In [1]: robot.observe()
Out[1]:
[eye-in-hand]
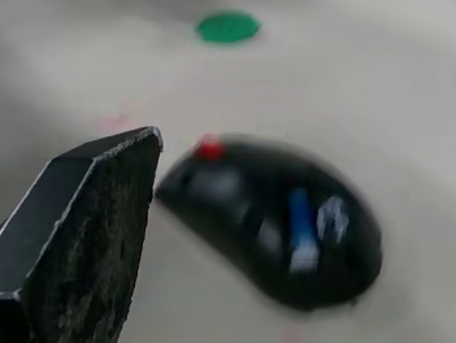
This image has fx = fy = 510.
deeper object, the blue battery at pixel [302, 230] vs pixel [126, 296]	the blue battery at pixel [302, 230]
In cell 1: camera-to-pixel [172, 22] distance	39.0 centimetres
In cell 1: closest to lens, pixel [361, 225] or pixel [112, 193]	pixel [112, 193]
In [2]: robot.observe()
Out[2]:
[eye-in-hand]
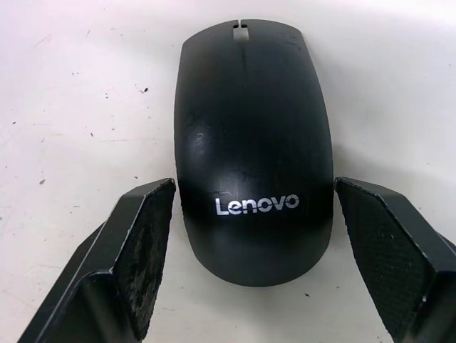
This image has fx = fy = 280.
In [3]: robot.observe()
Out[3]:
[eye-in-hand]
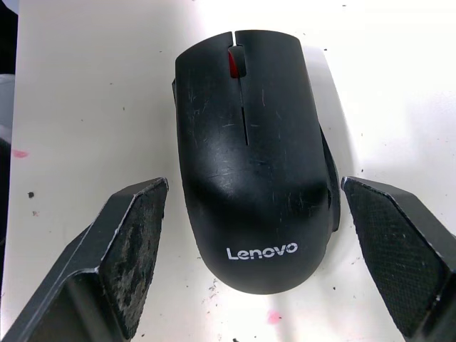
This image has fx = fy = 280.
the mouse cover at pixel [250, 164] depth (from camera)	10.2 centimetres
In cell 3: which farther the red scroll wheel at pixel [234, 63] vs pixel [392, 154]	pixel [392, 154]
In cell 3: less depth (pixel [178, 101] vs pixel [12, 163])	pixel [178, 101]
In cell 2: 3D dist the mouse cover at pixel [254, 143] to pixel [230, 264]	4.0 centimetres
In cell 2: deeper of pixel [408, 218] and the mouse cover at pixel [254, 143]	the mouse cover at pixel [254, 143]
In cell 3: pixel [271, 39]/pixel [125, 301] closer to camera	pixel [125, 301]
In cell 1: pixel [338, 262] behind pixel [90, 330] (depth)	12.2 centimetres
